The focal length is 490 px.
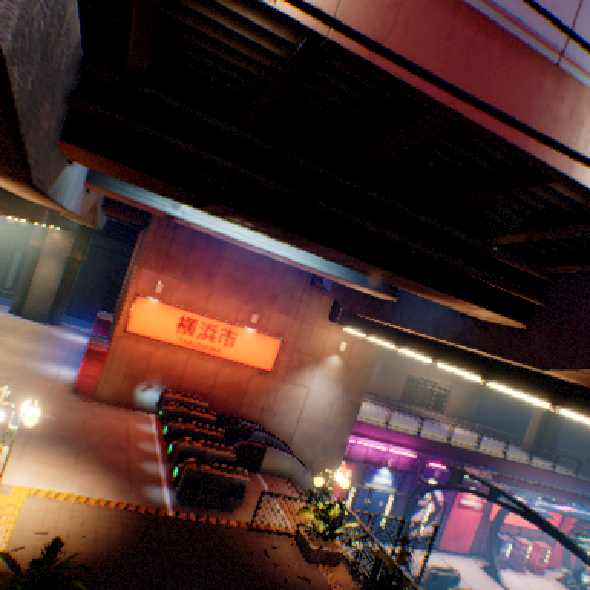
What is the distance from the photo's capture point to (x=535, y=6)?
3.48 m

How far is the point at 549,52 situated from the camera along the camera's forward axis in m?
5.98

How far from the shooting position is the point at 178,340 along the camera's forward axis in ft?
69.1

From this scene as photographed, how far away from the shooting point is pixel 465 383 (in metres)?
57.9

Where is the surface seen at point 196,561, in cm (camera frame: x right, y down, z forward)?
(-231, 629, 1134)

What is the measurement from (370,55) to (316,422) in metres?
20.5

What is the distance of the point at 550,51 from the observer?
236 inches

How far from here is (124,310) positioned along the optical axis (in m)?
20.4

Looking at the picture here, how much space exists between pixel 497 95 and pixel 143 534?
11757 millimetres

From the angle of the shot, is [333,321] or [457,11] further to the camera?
[333,321]

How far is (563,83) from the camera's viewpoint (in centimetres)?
611

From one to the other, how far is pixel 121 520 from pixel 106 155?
9013mm

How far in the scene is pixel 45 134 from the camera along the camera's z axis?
6287mm

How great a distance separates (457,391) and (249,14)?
5709 centimetres

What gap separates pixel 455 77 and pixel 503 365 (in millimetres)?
9129

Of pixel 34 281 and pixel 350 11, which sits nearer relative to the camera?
pixel 350 11

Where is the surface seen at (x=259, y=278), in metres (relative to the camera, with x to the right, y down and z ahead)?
(-1.61, -0.70, 22.17)

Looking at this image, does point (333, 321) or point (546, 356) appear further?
point (333, 321)

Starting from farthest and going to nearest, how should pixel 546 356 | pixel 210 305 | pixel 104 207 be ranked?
pixel 104 207
pixel 210 305
pixel 546 356

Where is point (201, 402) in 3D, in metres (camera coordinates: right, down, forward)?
(-4.07, 4.71, 21.17)

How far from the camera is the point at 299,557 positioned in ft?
43.0

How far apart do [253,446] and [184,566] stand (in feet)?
23.7

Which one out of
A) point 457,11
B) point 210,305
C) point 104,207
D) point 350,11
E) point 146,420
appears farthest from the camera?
point 104,207
